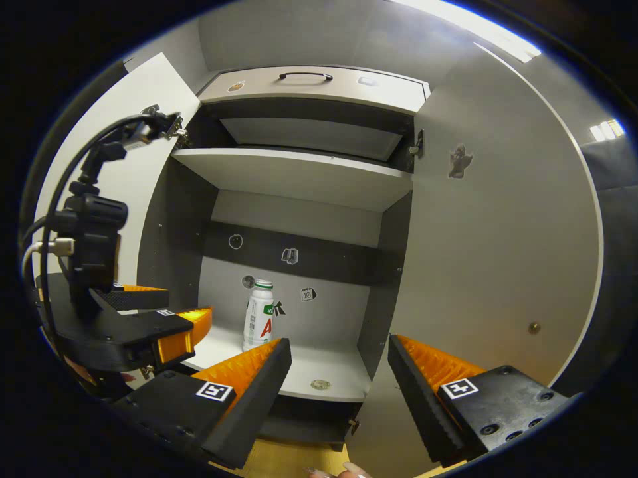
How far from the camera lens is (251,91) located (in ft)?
1.073

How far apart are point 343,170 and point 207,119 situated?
38.5 cm

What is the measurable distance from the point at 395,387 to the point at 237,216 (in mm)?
564

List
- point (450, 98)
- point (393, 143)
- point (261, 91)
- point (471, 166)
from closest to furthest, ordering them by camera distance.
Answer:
point (471, 166) → point (450, 98) → point (261, 91) → point (393, 143)

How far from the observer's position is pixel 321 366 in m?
0.398

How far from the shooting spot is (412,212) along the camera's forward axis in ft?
0.976

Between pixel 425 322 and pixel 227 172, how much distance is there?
492mm

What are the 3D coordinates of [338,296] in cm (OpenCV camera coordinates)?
(4.9, 16.8, 52.7)

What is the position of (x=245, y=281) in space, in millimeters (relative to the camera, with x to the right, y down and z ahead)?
(-199, 127, 537)

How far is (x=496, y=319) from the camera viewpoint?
0.097m

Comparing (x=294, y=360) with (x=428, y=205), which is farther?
(x=294, y=360)

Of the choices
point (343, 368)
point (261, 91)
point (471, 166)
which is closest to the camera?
point (471, 166)

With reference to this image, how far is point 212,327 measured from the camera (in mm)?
479

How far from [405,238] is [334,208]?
0.821 ft

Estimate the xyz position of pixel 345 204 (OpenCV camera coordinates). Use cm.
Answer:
(6.6, -10.2, 53.5)

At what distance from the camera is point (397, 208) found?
0.428 metres

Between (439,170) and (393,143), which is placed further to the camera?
(393,143)

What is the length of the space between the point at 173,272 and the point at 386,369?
19.78 inches

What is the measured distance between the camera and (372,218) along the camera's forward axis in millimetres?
548

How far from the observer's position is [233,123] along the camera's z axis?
1.534 ft

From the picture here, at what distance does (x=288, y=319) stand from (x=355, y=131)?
1.868ft

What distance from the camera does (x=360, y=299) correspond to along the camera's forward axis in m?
0.525

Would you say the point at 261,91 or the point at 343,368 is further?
the point at 343,368
